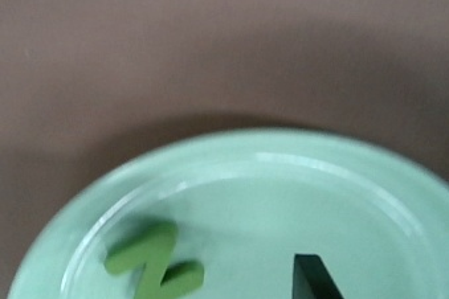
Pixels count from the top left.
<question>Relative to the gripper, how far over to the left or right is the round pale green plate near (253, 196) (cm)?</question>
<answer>4.1 centimeters to the right</answer>
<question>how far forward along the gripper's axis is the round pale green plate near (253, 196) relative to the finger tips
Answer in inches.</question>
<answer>1.5 inches</answer>
